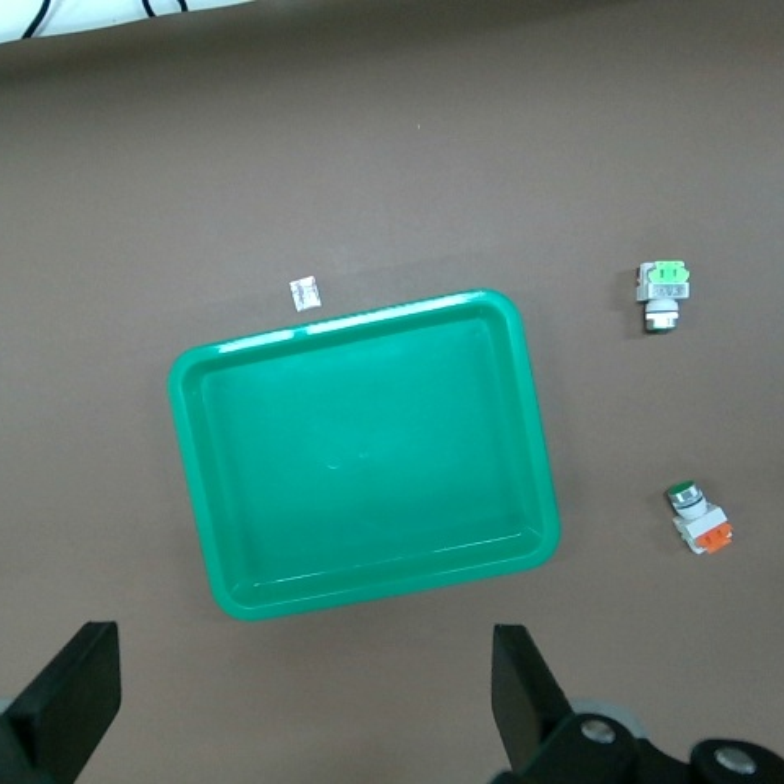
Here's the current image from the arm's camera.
true width of the green tray at [366, 461] = 0.333 metres
